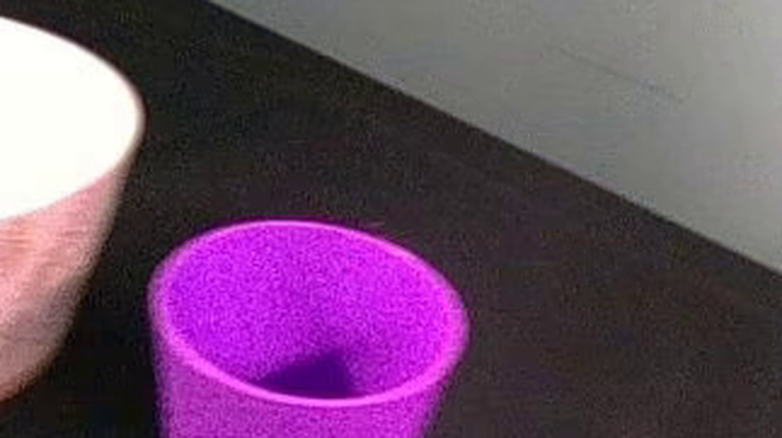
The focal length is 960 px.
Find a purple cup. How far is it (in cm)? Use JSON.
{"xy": [311, 339], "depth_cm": 24.1}
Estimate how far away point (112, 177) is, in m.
0.242
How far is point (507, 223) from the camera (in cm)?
41.7
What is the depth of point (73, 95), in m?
0.288
